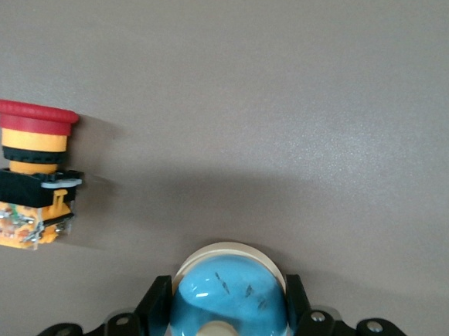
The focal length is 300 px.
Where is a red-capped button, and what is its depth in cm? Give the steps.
Position in the image: (25, 117)
Edge pixels: (35, 132), (39, 105)
Apparent size = sqrt((39 - 35)^2 + (132 - 105)^2) = 27 px
True size: about 1.4 cm
Depth = focal length * true size / apparent size = 300 * 1.4 / 27 = 15.6 cm
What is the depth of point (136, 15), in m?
0.176
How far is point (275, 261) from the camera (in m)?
0.176
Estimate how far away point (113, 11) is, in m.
0.176
